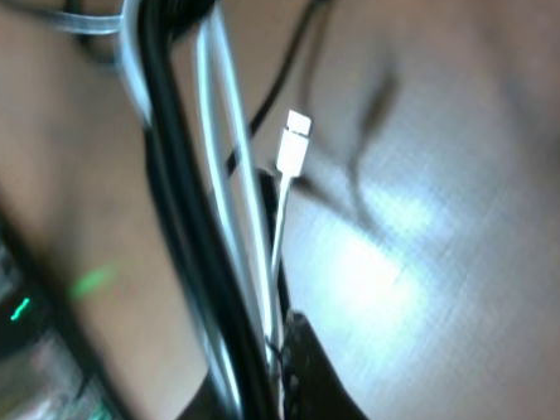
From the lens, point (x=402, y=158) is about 15.7 centimeters away.
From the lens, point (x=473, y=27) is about 13.1 centimeters away.
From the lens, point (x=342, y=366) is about 20.4 centimeters away.
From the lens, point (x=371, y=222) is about 17.2 centimeters away.
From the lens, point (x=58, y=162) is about 32.9 centimeters away.
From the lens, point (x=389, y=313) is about 17.9 centimeters away.
